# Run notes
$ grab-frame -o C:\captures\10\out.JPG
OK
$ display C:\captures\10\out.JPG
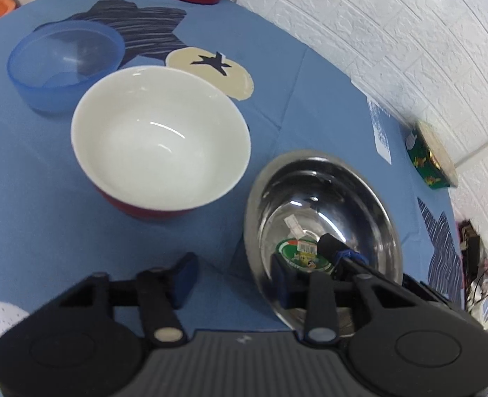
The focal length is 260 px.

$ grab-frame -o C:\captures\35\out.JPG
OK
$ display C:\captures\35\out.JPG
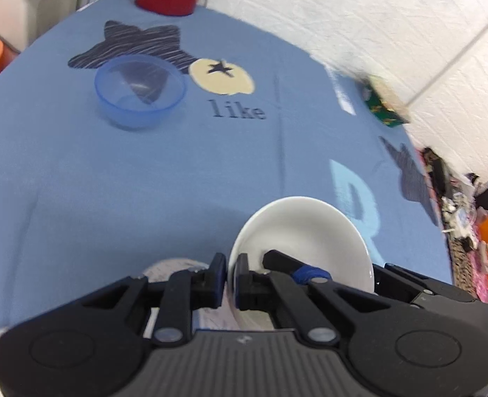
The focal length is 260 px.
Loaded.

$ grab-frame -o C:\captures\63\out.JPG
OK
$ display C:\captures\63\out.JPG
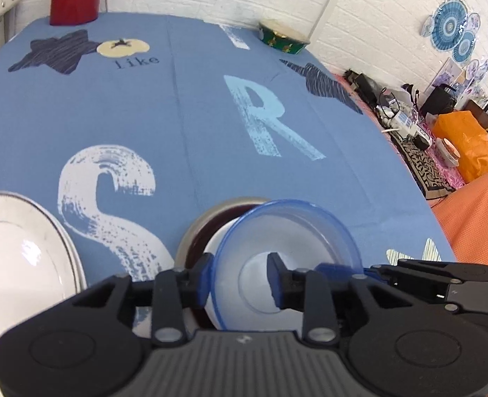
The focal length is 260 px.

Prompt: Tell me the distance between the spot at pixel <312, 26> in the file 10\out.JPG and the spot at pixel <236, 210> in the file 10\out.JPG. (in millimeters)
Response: 434

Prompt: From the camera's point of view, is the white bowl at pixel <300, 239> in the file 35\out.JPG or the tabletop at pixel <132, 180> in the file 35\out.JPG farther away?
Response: tabletop

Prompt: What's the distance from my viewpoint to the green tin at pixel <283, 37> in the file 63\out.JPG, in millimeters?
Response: 595

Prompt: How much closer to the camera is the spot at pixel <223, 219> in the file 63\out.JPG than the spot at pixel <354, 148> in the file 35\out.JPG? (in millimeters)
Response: 232

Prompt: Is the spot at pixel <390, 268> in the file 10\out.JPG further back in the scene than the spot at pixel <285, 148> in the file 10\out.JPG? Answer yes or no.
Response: no

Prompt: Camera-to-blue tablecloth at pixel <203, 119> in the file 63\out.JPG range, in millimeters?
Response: 335

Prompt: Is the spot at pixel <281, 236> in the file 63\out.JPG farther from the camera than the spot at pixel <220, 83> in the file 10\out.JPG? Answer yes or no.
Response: no

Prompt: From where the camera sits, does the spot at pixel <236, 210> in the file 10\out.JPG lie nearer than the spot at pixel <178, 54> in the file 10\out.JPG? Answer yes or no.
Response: yes

